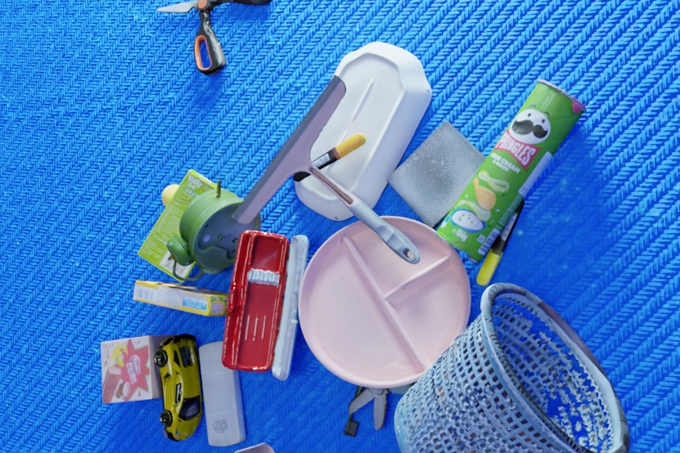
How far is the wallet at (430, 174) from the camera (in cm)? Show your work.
Edges: (471, 143), (410, 207)
Actual size across the line of sight ≈ 12.0 cm
Size in pixels = sqrt((471 - 410)^2 + (207 - 143)^2) = 88 px
Focal length ≈ 750 px
Distance = focal length * actual size / size in pixels = 750 * 12.0 / 88 = 102.3 cm
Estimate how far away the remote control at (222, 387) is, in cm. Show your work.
Edges: (215, 341), (228, 446)
Actual size across the line of sight ≈ 15.6 cm
Size in pixels = sqrt((228 - 215)^2 + (446 - 341)^2) = 106 px
Distance = focal length * actual size / size in pixels = 750 * 15.6 / 106 = 110.4 cm
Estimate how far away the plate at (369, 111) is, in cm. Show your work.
Edges: (402, 48), (319, 213)
Actual size across the line of sight ≈ 26.4 cm
Size in pixels = sqrt((402 - 319)^2 + (213 - 48)^2) = 185 px
Distance = focal length * actual size / size in pixels = 750 * 26.4 / 185 = 107.0 cm
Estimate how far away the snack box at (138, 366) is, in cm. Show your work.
Edges: (134, 337), (134, 401)
Actual size across the line of sight ≈ 9.8 cm
Size in pixels = 401 - 337 = 64 px
Distance = focal length * actual size / size in pixels = 750 * 9.8 / 64 = 114.8 cm
